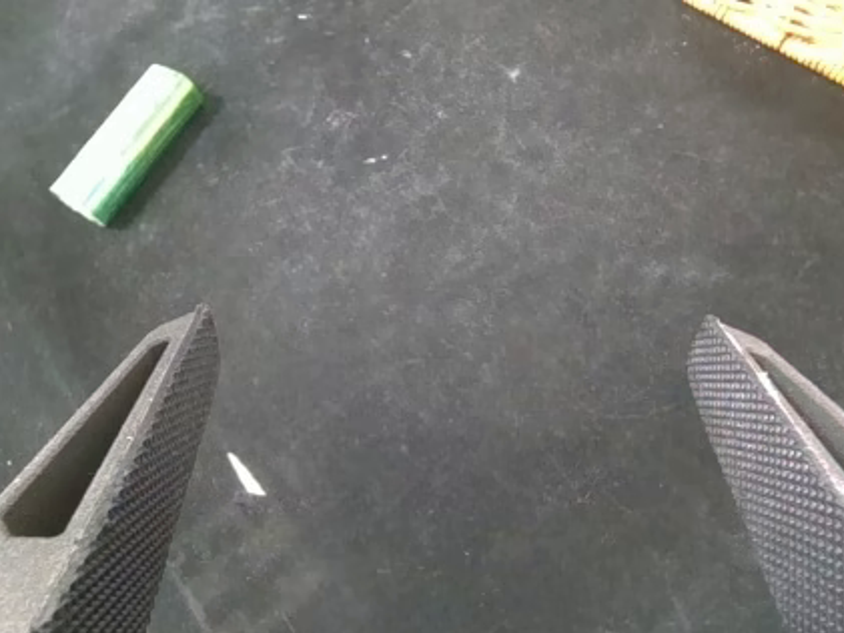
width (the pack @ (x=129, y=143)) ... 3.2 cm
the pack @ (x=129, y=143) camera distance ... 30.4 cm
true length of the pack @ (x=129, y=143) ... 8.4 cm
